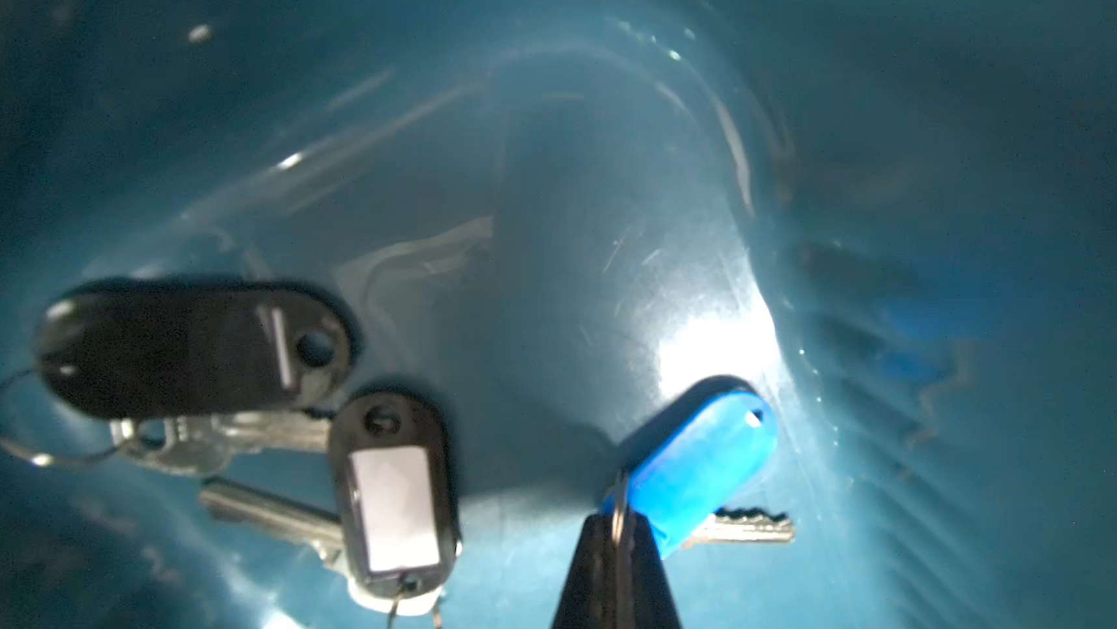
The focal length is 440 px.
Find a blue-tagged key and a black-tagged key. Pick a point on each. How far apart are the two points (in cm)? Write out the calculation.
Blue-tagged key: at (693, 474), depth ≈ 9.8 cm
Black-tagged key: at (140, 349), depth ≈ 7.4 cm
Difference in the image plane ≈ 10.1 cm
Depth difference = 9.8 - 7.4 = 2.4 cm
Distance = √(difference in the image plane² + depth difference²) = √(10.1² + 2.4²) = 10.4 cm
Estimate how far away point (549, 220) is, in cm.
8.0
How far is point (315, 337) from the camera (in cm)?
8.1
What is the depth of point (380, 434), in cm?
8.7
